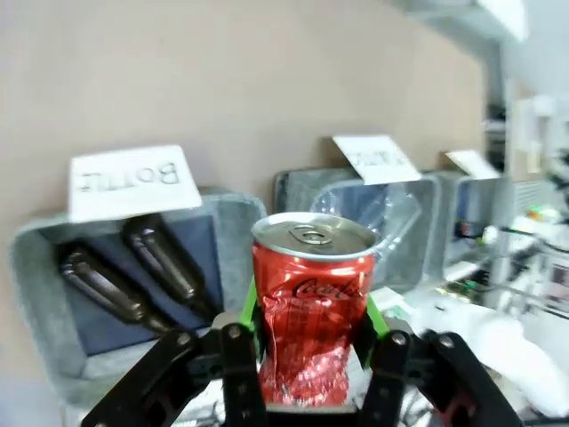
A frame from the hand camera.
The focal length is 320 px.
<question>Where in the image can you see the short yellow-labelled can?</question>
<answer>This image doesn't seem to have a short yellow-labelled can in it.</answer>
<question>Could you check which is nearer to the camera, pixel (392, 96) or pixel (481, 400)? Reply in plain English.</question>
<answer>Pixel (481, 400), by the look of it.</answer>
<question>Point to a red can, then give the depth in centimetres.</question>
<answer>(308, 302), 11.7 centimetres</answer>
